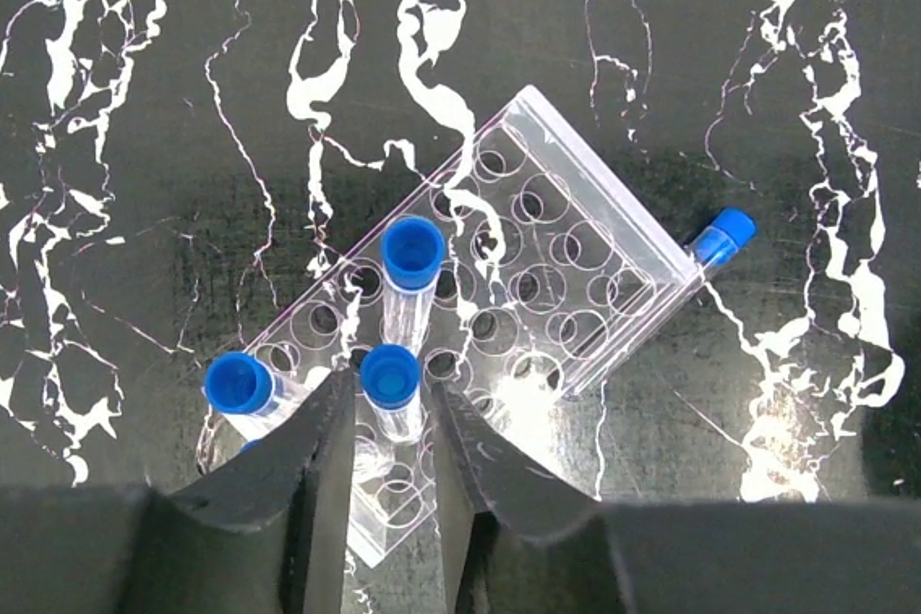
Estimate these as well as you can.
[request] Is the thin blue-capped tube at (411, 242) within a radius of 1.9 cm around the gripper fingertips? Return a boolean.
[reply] false
